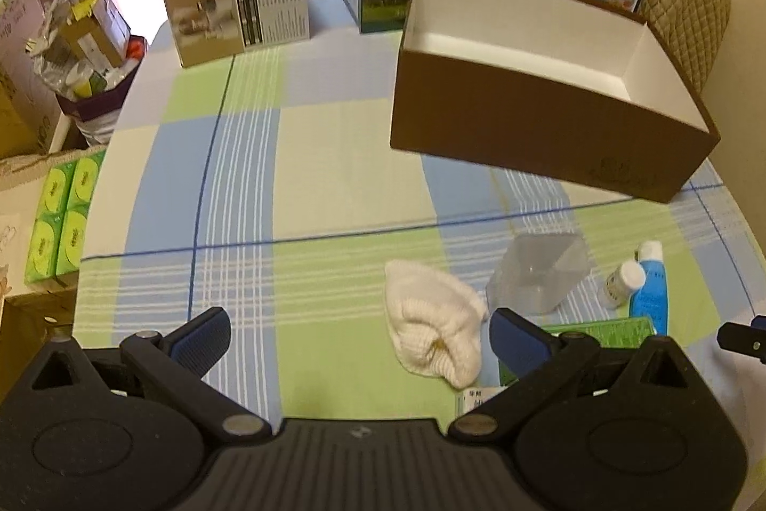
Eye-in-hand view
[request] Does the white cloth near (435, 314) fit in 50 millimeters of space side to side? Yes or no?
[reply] no
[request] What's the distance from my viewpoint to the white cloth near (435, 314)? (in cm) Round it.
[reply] 25
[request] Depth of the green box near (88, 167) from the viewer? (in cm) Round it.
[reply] 63
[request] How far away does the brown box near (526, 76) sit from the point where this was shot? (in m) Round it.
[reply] 0.30
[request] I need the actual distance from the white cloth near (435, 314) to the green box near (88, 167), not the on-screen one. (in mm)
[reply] 698
